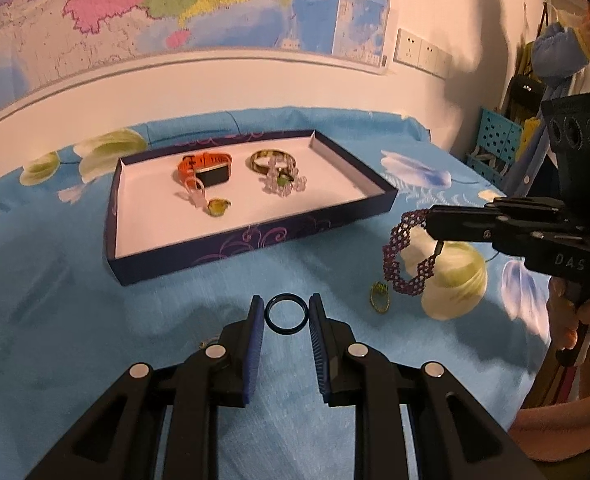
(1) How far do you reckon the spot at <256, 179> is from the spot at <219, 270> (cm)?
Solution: 14.2 cm.
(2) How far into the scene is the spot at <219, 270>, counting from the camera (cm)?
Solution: 19.9 cm.
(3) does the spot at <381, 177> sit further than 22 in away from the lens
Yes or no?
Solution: No.
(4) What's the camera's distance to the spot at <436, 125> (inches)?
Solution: 25.8 in.
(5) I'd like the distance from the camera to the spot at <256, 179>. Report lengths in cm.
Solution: 30.1 cm.
